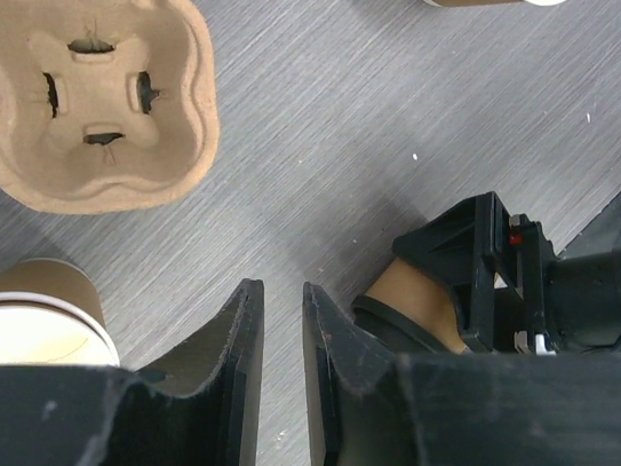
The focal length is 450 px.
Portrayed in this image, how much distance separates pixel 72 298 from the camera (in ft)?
0.686

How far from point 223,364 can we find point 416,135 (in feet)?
1.000

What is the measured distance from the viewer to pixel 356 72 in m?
0.316

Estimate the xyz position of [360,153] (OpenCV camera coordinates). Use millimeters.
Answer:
(37, -58, 335)

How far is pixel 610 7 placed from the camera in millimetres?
390

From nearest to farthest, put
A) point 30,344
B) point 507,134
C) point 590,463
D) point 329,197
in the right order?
point 590,463, point 30,344, point 329,197, point 507,134

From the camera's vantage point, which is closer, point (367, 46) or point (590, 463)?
point (590, 463)

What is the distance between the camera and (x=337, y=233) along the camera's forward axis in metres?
0.346

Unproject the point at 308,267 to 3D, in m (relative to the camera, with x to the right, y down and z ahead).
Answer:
(-0.002, 0.026, 0.344)

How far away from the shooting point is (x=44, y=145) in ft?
0.701

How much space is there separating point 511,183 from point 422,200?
0.094 m

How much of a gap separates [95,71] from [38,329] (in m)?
0.131

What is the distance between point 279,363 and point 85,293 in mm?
171

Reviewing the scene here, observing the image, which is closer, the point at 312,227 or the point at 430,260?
the point at 430,260

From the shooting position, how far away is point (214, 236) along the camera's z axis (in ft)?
1.010

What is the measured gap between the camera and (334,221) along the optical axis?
342 millimetres

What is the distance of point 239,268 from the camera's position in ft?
1.056

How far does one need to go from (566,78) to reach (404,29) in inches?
6.69

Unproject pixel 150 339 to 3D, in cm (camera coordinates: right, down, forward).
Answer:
(-11.2, 7.5, 31.0)

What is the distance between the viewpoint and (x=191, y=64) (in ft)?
0.689

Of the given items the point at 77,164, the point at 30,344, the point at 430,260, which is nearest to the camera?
the point at 30,344
